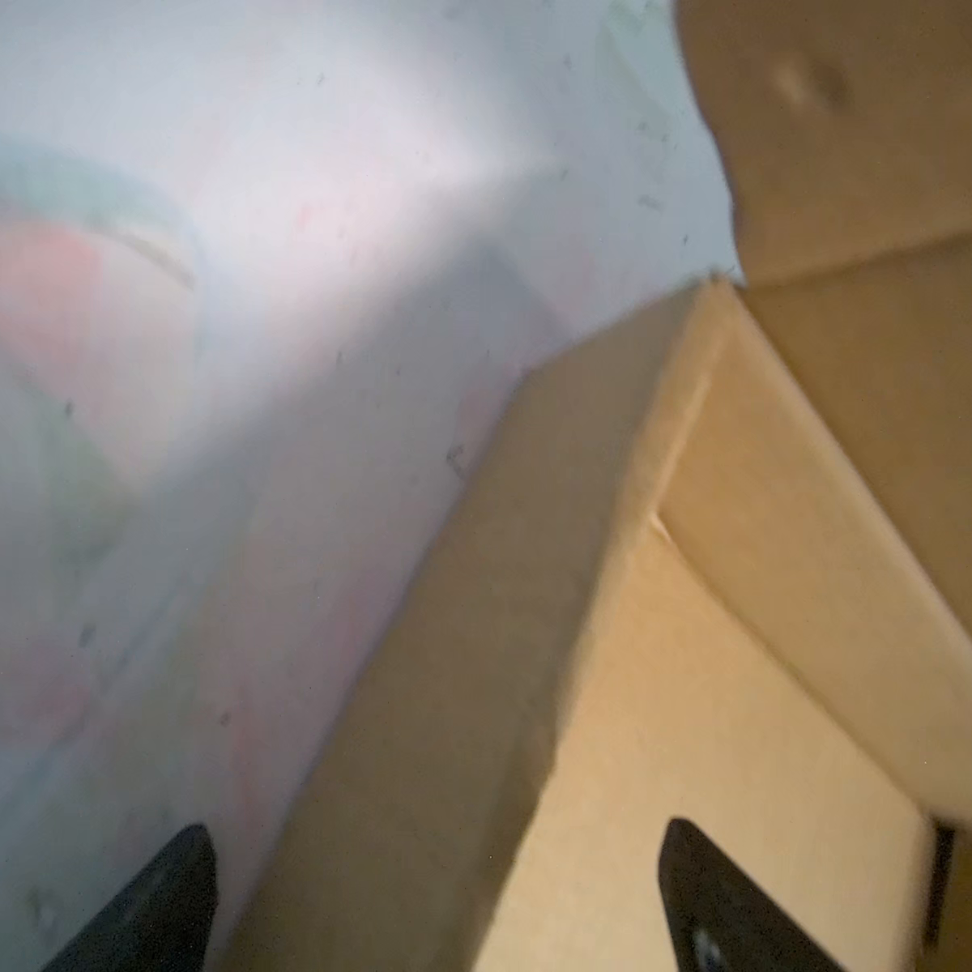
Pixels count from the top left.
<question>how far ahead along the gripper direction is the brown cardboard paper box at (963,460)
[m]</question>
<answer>0.021 m.</answer>
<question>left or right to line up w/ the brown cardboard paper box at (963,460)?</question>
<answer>Right.</answer>
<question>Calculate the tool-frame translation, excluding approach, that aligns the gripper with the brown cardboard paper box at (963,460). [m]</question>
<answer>0.087 m right, 0.058 m up.</answer>
